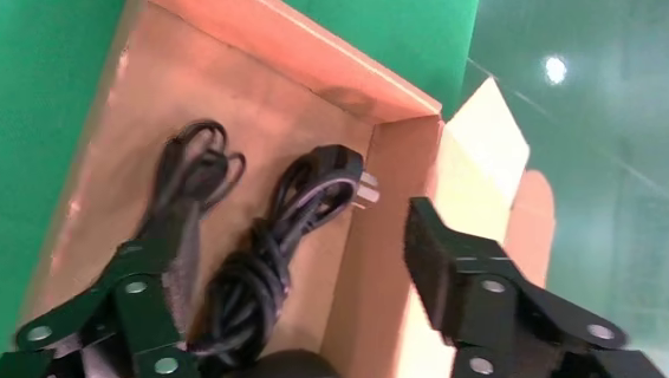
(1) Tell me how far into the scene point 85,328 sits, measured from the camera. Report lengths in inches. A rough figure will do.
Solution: 4 inches or so.
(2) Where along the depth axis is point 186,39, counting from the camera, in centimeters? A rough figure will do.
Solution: It's roughly 25 centimeters from the lens.
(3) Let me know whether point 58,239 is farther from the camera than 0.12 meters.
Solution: Yes
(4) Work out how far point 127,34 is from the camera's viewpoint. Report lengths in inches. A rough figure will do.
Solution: Close to 9 inches.
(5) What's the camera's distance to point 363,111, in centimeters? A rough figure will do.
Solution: 32 centimeters or so.
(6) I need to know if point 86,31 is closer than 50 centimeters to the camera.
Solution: Yes
